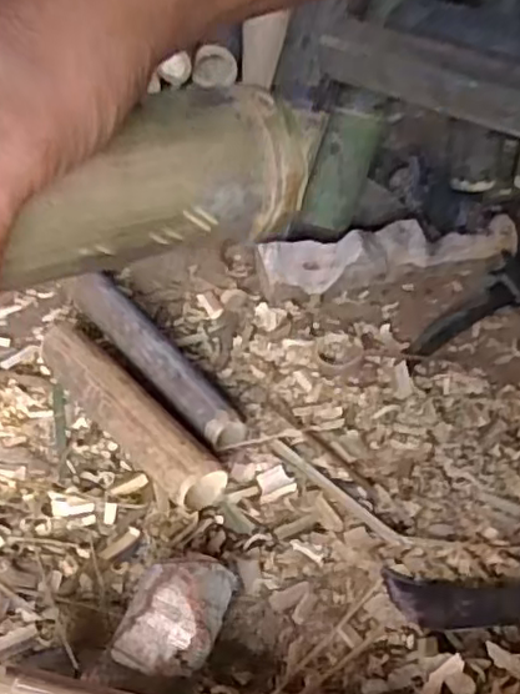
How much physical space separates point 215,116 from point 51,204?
86 mm

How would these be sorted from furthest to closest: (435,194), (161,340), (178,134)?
(435,194), (161,340), (178,134)

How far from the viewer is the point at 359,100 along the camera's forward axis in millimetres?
935

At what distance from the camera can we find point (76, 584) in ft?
2.029

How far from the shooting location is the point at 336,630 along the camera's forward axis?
23.30 inches

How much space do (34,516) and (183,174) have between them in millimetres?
468

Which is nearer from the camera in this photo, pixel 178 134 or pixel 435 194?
pixel 178 134

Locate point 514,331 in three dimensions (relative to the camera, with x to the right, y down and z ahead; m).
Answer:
(0.285, -0.010, 0.862)

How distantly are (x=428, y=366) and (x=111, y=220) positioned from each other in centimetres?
59.1

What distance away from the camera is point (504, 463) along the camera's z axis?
28.74 inches

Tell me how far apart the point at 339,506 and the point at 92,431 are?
10.43 inches

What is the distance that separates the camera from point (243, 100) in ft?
1.102

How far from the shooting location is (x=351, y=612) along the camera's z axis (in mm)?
606

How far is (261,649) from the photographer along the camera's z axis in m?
0.581

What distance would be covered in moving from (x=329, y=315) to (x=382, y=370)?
110 mm

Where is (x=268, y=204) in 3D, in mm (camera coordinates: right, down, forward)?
(4, -58, 346)

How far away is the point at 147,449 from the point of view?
0.678 meters

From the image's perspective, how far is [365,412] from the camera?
77.9 cm

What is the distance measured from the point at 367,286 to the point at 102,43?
68.5cm

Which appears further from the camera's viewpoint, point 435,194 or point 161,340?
point 435,194

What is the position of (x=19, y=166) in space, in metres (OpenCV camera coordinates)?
(-0.072, -0.051, 0.238)

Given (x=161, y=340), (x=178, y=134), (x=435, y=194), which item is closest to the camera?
(x=178, y=134)
